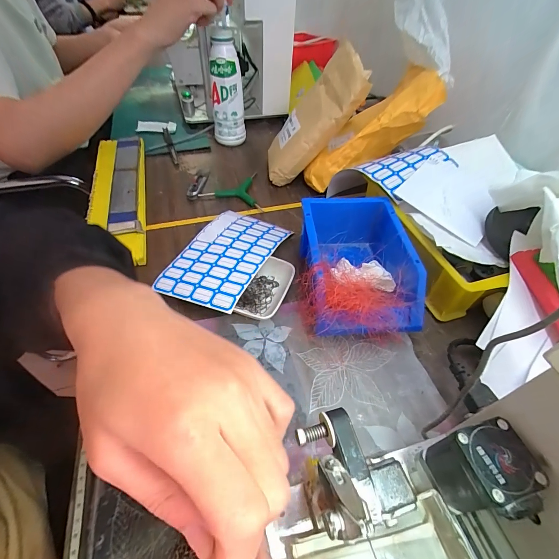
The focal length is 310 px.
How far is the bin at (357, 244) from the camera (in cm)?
38.6
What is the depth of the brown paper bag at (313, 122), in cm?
53.1
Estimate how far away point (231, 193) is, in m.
0.546
